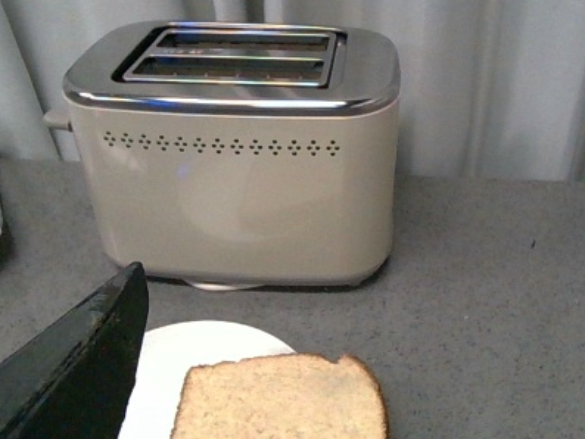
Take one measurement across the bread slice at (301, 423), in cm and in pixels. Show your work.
Actual size ≈ 13.5 cm
Edges: (174, 423), (386, 423)
Size in pixels = 386 - 174 = 212 px
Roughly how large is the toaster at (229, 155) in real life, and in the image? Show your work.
Actual size ≈ 23.6 cm
Edges: (80, 155), (395, 155)
Size in pixels = 395 - 80 = 315 px
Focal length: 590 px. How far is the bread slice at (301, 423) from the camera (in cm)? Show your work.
Depth = focal length * actual size / size in pixels = 590 * 13.5 / 212 = 37.6 cm
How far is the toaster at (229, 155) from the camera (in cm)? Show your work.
Depth = focal length * actual size / size in pixels = 590 * 23.6 / 315 = 44.2 cm
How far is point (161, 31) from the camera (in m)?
0.51
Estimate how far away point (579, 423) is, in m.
0.38
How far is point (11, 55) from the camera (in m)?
0.62
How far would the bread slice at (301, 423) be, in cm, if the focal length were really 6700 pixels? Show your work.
Depth = focal length * actual size / size in pixels = 6700 * 13.5 / 212 = 426.7 cm
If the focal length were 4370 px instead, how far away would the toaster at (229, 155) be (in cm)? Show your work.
Depth = focal length * actual size / size in pixels = 4370 * 23.6 / 315 = 327.4 cm
